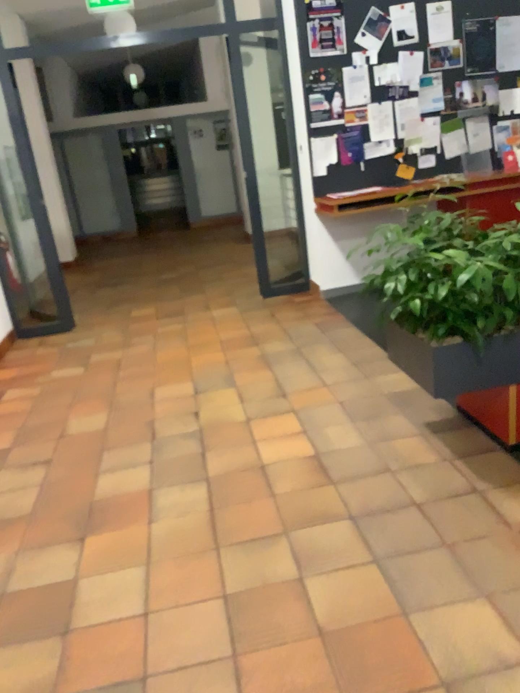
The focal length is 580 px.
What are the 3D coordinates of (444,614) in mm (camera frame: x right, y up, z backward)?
(533, -793, -1671)

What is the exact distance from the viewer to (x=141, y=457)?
2.82 m

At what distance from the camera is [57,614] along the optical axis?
1.87 m

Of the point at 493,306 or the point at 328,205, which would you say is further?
the point at 328,205

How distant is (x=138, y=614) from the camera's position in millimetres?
1823

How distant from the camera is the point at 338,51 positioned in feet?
15.2

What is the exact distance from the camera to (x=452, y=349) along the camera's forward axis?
88.2 inches

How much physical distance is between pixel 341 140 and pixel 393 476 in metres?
3.35

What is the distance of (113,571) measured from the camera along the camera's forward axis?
80.2 inches

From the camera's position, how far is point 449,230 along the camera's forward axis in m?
2.54

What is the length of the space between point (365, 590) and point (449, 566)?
0.29m

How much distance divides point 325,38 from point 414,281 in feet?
10.6

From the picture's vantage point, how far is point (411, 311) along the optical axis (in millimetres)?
2215

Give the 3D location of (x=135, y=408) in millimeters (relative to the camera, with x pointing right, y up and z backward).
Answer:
(-723, -410, -3404)

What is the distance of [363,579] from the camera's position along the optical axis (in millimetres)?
1843

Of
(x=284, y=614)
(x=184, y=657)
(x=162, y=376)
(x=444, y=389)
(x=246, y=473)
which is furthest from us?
(x=162, y=376)

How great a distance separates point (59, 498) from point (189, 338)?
215cm

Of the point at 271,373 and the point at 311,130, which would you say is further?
the point at 311,130

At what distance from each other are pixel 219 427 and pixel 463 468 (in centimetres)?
124

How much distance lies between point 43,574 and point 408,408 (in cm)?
182

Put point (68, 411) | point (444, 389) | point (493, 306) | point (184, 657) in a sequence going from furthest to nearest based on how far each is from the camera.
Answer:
point (68, 411)
point (444, 389)
point (493, 306)
point (184, 657)

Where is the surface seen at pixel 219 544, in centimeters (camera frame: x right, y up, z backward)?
(-14, -75, -211)

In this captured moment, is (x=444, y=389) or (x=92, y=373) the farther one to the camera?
(x=92, y=373)
